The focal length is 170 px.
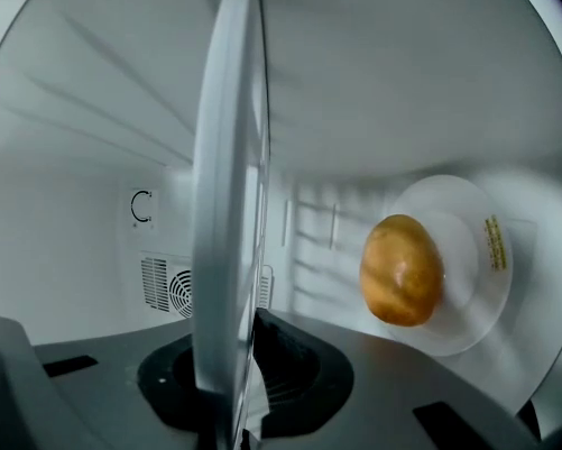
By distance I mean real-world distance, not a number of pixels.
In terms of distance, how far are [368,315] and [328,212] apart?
0.503 feet

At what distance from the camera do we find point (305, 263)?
212 mm

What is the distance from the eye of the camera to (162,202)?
193mm

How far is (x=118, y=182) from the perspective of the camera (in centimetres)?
17.8

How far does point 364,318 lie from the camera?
0.21 metres

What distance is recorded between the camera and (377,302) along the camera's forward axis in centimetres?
12.5

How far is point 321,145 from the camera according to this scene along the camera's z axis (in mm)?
134

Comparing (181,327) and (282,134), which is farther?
(282,134)

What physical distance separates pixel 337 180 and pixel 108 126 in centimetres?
23.8

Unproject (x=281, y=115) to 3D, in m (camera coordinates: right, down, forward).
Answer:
(0.002, -0.072, 0.101)

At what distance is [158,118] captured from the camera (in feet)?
0.29

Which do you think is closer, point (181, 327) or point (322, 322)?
point (181, 327)

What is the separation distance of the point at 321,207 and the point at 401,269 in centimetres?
11.5

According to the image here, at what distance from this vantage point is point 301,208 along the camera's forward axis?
20.6 centimetres

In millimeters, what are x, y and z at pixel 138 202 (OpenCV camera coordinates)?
(-203, -34, 190)

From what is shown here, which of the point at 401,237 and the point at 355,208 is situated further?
the point at 355,208

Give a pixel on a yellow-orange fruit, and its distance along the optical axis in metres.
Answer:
(402, 269), 0.114 metres

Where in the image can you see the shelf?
[229, 200]

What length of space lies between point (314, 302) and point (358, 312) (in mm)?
65

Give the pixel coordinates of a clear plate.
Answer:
(480, 278)
